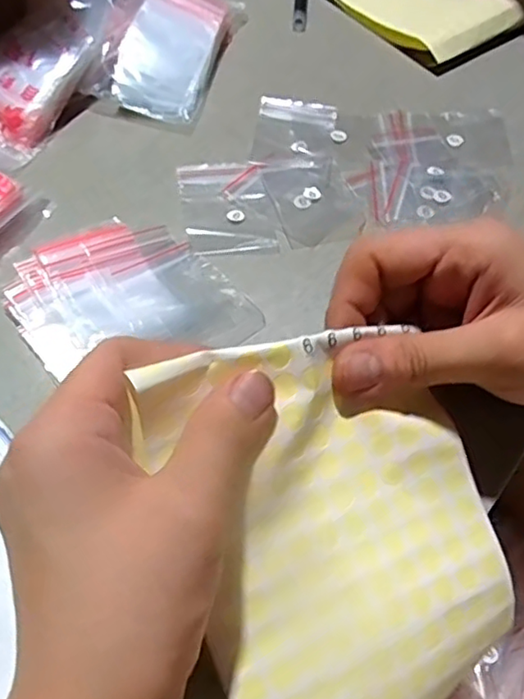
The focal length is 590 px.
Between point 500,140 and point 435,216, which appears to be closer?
point 435,216

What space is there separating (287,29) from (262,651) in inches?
16.62

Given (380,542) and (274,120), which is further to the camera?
(274,120)

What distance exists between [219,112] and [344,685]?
13.28 inches

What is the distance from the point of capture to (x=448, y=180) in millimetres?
364

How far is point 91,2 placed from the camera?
14.94 inches

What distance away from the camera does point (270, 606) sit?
0.20m

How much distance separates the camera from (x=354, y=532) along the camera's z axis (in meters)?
0.23

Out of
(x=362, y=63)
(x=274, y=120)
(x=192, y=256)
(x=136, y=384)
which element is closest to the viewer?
(x=136, y=384)

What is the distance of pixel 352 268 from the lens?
0.24m

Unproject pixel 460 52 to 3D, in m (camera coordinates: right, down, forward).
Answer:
(0.136, -0.202, 0.423)

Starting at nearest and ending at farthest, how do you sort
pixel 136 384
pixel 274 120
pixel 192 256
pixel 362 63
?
pixel 136 384 < pixel 192 256 < pixel 274 120 < pixel 362 63

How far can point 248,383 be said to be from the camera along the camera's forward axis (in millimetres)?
208

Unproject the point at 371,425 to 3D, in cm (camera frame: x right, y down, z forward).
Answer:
(4.5, 3.1, 24.1)

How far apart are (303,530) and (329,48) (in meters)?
0.36

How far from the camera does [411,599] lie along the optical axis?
0.727 feet

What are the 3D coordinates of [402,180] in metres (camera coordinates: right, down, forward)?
(0.083, -0.100, 0.361)

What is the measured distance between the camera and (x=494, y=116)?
1.310ft

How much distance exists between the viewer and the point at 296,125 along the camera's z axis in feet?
1.26

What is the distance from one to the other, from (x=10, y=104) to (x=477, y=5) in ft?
1.08

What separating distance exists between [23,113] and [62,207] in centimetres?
7.0

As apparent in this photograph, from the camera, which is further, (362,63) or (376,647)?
(362,63)

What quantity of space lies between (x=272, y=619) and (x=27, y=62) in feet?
1.15
